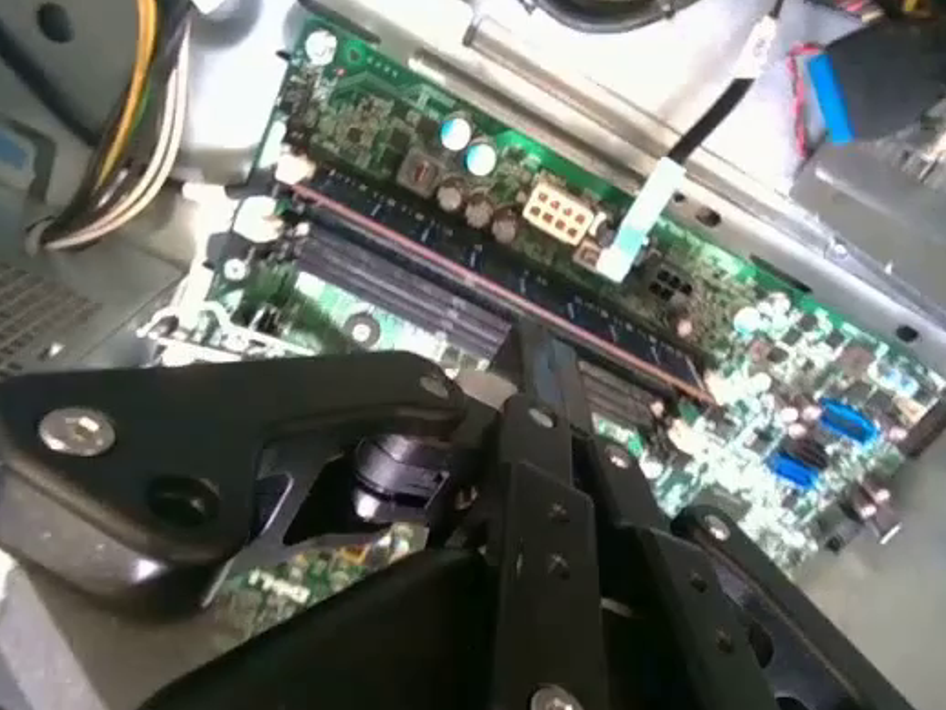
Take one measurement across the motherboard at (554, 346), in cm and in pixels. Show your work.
Physical size ≈ 24.1 cm
Edges: (262, 195), (897, 525)
Apparent size = √((897 − 262)² + (525 − 195)²) = 716 px
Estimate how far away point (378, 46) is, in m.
0.204
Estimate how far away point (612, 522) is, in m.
0.104
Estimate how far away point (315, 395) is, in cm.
9.3
